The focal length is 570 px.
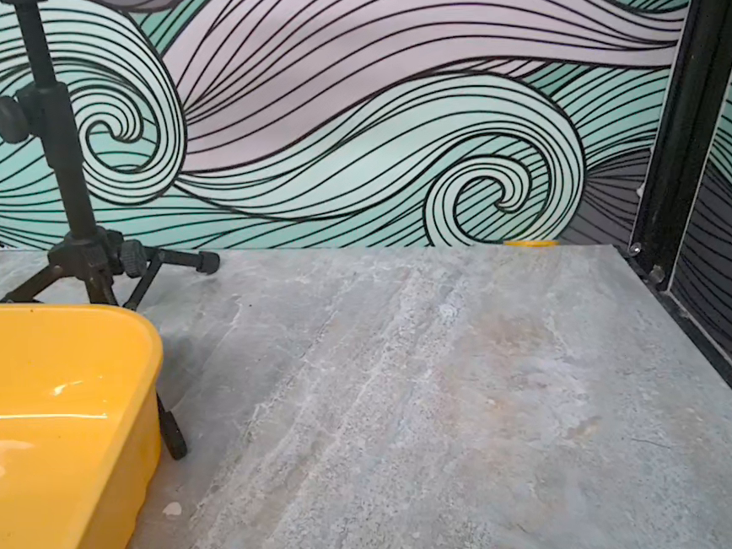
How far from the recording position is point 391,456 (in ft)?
0.983

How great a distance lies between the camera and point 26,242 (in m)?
0.516

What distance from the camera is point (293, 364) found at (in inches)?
14.06

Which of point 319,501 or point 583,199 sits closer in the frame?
point 319,501

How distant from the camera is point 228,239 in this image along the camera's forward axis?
53.4 cm

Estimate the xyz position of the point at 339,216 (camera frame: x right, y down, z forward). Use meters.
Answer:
(-0.025, -0.052, 0.533)

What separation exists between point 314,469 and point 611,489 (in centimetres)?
14.8

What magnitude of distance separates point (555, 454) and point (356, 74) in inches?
12.68

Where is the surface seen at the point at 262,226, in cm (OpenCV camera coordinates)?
(-9.7, -4.3, 53.0)

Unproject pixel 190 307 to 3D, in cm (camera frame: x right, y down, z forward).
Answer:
(-12.5, 2.1, 40.3)

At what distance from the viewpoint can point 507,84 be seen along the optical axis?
0.491 m

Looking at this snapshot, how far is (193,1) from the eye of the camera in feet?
1.465

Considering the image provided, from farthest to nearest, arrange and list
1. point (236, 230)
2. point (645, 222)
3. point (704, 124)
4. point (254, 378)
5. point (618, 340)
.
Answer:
point (236, 230) > point (645, 222) > point (704, 124) > point (618, 340) > point (254, 378)

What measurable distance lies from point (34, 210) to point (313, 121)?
26.4 cm

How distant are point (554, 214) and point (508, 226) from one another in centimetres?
4.4

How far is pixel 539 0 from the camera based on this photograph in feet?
1.515

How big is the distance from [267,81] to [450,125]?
6.43 inches

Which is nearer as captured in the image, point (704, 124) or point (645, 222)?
point (704, 124)

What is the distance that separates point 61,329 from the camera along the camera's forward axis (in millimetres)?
304

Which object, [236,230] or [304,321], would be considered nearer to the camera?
[304,321]

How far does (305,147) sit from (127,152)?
0.157 m

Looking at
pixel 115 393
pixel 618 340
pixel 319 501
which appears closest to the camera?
pixel 319 501

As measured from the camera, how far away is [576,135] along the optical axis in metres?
0.513
